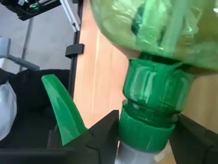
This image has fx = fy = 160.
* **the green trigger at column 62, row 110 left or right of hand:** left
